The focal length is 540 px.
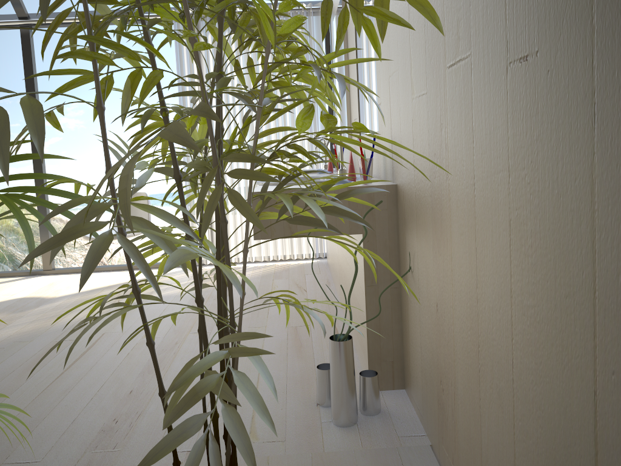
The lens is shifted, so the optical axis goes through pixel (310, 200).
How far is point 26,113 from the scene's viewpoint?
1.89ft

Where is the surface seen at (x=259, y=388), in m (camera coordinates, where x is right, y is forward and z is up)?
(-0.20, 2.10, -0.73)

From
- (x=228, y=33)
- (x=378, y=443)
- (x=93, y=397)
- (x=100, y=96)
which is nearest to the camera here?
(x=100, y=96)

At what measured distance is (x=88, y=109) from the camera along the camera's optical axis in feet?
45.5

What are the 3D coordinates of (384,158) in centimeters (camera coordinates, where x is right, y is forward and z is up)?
(30, 220, 17)

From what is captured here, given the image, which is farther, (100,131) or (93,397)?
(100,131)

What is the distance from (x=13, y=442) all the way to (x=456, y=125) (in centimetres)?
173

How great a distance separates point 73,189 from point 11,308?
11.2 metres

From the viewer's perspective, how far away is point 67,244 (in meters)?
13.8

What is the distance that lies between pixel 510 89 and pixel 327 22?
0.34m

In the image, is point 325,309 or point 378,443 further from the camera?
point 325,309

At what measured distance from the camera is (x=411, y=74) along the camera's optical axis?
1.63 meters

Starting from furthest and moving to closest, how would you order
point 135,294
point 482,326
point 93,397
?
point 93,397
point 482,326
point 135,294

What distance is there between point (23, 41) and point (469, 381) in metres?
4.48

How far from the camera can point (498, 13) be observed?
947 millimetres

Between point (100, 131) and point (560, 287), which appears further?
point (100, 131)

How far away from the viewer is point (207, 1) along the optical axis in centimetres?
81

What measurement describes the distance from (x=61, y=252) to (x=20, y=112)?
362 centimetres

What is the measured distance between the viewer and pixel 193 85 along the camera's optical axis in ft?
2.51

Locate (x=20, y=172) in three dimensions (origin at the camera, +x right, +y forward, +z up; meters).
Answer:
(-7.12, 13.19, 0.69)

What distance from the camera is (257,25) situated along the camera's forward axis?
813mm

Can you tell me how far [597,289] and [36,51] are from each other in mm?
14960

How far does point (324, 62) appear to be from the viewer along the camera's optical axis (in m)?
0.81
